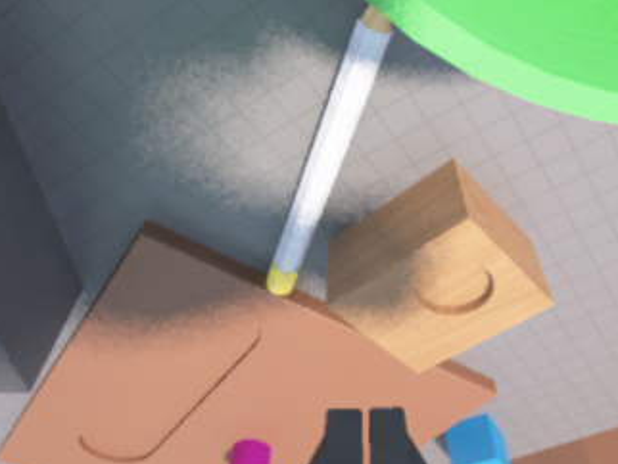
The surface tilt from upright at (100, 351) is 90°.
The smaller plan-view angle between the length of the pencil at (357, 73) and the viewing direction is 12°.
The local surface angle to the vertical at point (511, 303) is 90°.
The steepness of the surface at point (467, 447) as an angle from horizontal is 90°.
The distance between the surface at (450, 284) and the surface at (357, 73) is 81 millimetres.
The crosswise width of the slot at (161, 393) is 38 millimetres.
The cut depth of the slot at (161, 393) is 3 millimetres.
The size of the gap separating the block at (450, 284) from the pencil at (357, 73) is 8 millimetres.
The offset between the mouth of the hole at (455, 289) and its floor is 4 millimetres.
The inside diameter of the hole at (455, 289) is 27 millimetres.
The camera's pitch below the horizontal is 48°.
